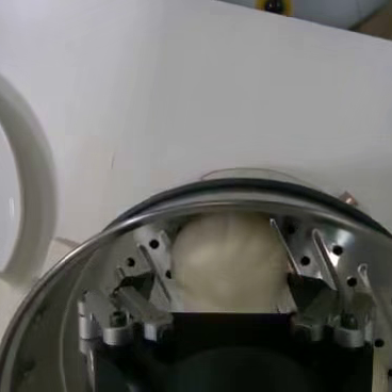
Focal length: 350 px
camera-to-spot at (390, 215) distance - 368 millimetres
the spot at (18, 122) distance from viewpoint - 400 millimetres
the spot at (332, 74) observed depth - 351 millimetres
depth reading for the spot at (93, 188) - 404 millimetres
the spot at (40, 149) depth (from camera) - 403 millimetres
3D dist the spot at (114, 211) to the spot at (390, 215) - 306 millimetres
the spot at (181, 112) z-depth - 377 millimetres
